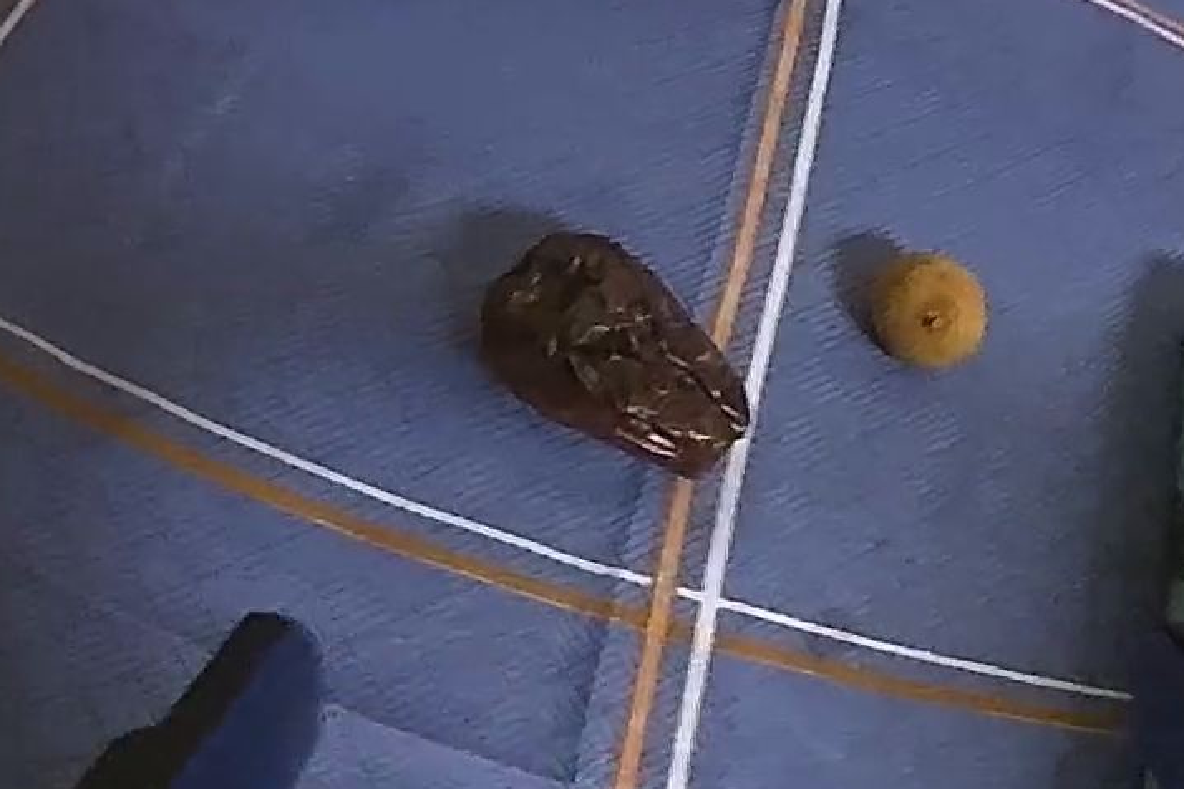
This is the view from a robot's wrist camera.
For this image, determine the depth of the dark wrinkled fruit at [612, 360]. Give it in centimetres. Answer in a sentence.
The estimated depth of the dark wrinkled fruit at [612, 360] from the camera is 18.4 cm.
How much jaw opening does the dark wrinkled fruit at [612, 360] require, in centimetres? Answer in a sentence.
A gripper closing on the dark wrinkled fruit at [612, 360] needs an opening of about 3.4 cm.
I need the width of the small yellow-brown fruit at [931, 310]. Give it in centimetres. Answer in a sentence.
To fit around the small yellow-brown fruit at [931, 310], the fingers should spread 2.6 cm.
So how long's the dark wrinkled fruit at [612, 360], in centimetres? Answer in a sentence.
The estimated length of the dark wrinkled fruit at [612, 360] is 5.4 cm.
